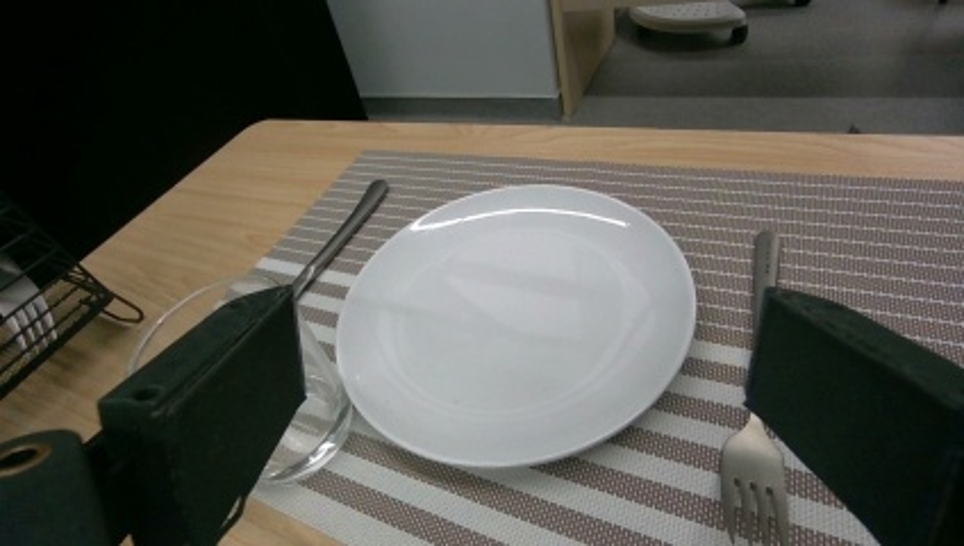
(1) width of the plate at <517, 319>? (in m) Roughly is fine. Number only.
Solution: 0.19
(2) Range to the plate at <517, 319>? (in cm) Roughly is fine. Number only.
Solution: 28
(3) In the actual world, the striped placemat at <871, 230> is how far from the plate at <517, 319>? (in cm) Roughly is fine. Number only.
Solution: 21
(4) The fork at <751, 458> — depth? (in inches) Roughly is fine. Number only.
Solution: 8
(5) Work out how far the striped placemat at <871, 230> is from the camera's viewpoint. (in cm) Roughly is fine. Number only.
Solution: 28
